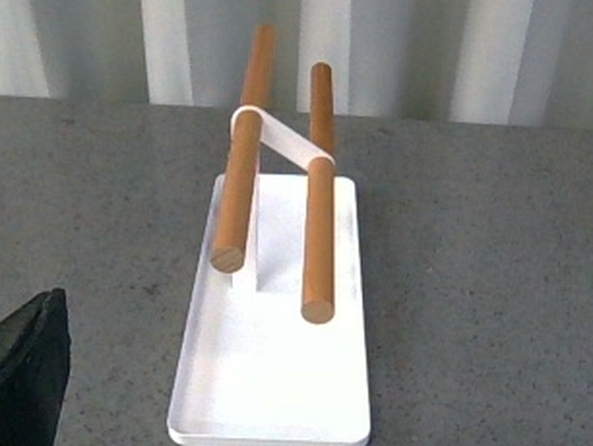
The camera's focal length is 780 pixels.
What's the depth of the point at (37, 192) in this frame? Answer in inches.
~23.3 in
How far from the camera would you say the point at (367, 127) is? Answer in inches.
~27.3 in
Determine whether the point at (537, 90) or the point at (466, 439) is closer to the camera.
the point at (466, 439)
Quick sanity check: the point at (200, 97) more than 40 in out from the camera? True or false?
false
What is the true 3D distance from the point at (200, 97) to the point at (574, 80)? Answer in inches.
~13.8 in
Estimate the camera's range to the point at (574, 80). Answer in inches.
~28.2 in
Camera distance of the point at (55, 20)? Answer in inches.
~27.0 in
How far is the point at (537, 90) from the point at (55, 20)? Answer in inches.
~17.5 in
